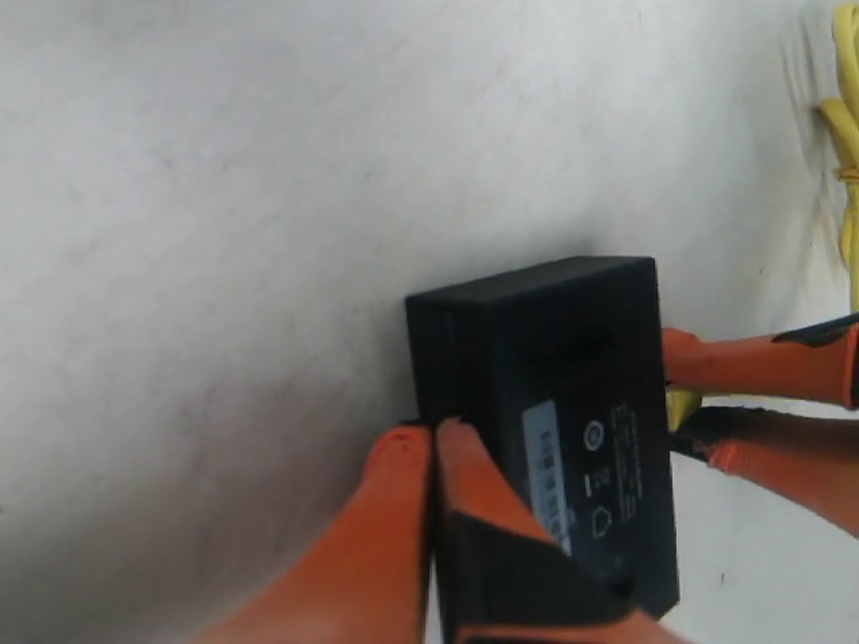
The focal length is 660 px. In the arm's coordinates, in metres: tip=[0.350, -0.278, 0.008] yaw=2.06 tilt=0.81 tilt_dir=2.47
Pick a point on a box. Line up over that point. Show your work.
Box: pixel (552, 362)
Spot straight below the gripper: (398, 455)
Offset right in the picture ≈ 0.017 m
Offset up in the picture ≈ 0.019 m
Picture right, in the arm's axes = (cos(yaw), sin(yaw)) = (cos(2.06), sin(2.06)) = (-0.470, 0.883)
Picture up, in the arm's axes = (-sin(yaw), cos(yaw)) = (-0.883, -0.470)
Move = offset right · picture right + offset up · picture up = 0.017 · (-0.470, 0.883) + 0.019 · (-0.883, -0.470) = (-0.025, 0.006) m
Target = tip + move = (0.350, -0.278) + (-0.025, 0.006) = (0.325, -0.272) m
Length of the move = √((-0.025)² + 0.006²) = 0.026 m
Lined up to begin with (within 0.02 m)? 0.026 ≥ 0.02, so no
